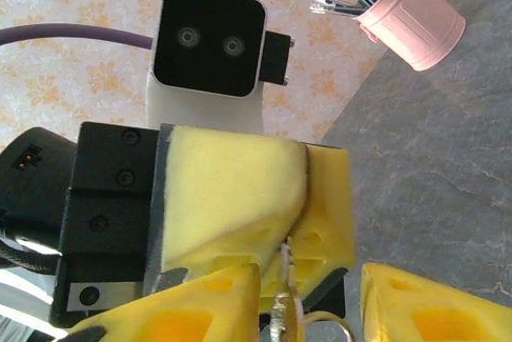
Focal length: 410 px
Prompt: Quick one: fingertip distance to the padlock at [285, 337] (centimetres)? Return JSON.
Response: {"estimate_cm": 1.3}

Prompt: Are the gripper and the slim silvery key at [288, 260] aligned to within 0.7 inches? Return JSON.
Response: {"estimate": true}

